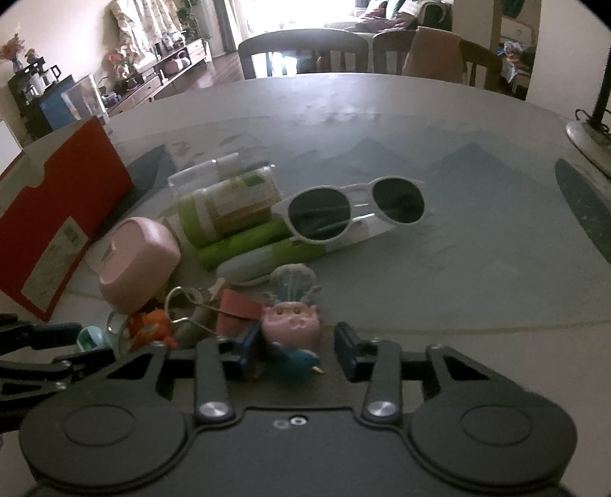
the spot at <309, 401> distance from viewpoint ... 15.3 cm
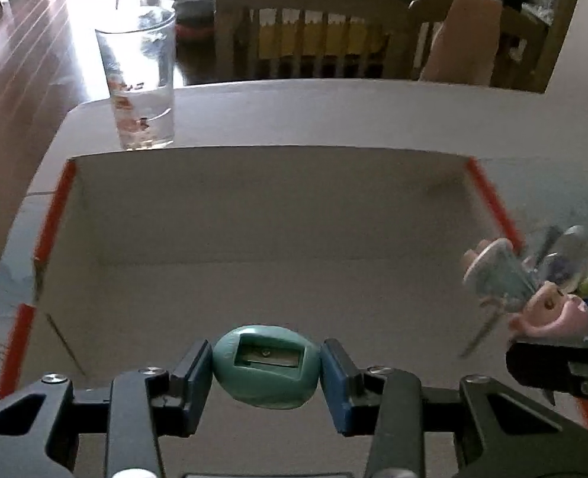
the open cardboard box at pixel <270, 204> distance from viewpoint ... 31.4 cm
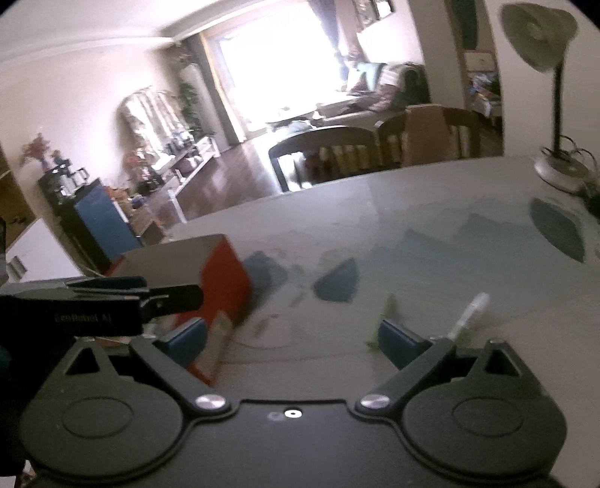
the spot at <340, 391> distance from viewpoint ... 29.2 cm
